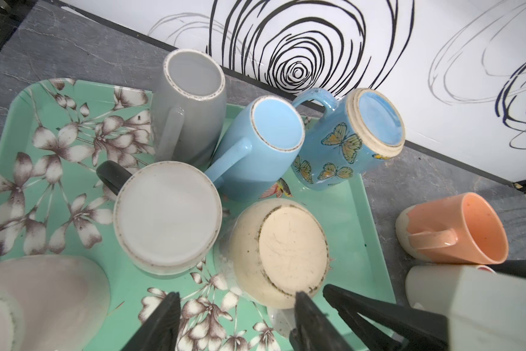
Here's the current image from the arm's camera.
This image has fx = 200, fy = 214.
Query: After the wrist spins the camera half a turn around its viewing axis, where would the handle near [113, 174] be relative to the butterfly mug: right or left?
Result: Right
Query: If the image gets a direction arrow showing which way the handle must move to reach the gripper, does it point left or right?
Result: Right
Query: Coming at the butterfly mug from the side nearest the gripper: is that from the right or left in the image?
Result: Left
